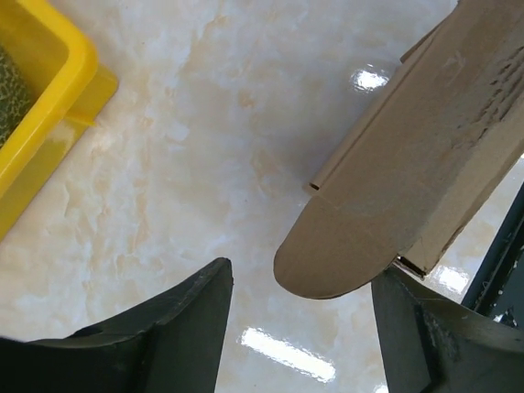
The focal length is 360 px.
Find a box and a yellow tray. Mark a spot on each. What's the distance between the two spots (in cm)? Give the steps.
Box: pixel (463, 84), depth: about 13.0 cm
Yellow tray: pixel (56, 57), depth: about 26.7 cm
Difference in the image plane: about 25.4 cm
Depth difference = 26.7 - 13.0 = 13.7 cm
Distance = sqrt(difference in the image plane^2 + depth difference^2) = sqrt(25.4^2 + 13.7^2) = 28.9 cm
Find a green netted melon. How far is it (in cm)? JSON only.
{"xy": [15, 95], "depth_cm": 22.4}
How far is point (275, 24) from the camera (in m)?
0.26
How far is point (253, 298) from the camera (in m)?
0.28
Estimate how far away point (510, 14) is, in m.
0.13
